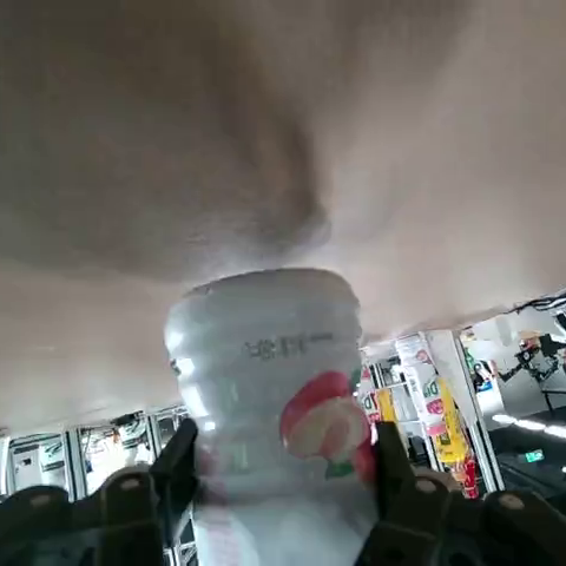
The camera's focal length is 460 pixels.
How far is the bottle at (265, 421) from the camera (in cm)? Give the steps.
True span: about 4.2 cm
Opposite edges: (200, 428), (363, 412)
Span in the image = sqrt((363 - 200)^2 + (428 - 412)^2) = 164 px
Depth = focal length * true span / span in the image = 460 * 4.2 / 164 = 11.8 cm
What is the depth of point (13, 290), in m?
0.129
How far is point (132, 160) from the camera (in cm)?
8.2
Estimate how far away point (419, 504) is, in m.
0.097
